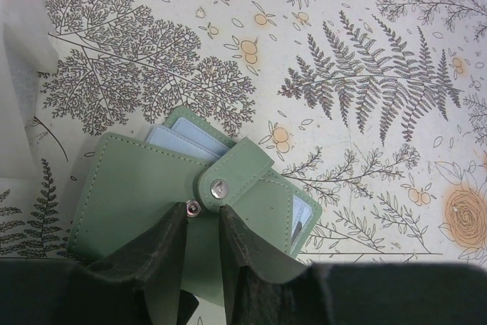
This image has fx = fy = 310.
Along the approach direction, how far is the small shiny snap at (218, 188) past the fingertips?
About 0.010 m, forward only.
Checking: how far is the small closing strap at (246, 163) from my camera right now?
That's 0.158 m.
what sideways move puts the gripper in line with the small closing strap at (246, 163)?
It comes to 0.023 m to the right.
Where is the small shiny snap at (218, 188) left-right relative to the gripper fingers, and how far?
Best guess: 0.009 m to the right.
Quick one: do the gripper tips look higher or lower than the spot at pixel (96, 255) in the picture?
The gripper tips are higher in the picture.
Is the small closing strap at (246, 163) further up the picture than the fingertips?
Yes.
